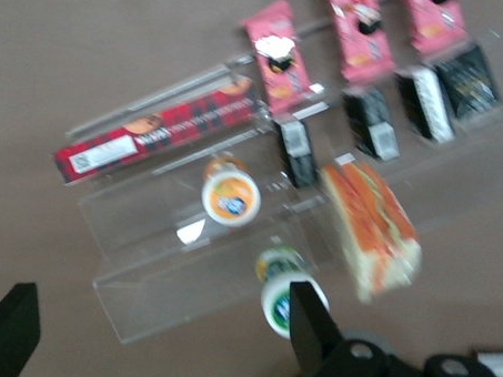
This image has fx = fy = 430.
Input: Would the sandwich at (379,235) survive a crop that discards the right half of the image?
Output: no
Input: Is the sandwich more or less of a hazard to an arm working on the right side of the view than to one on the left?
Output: more
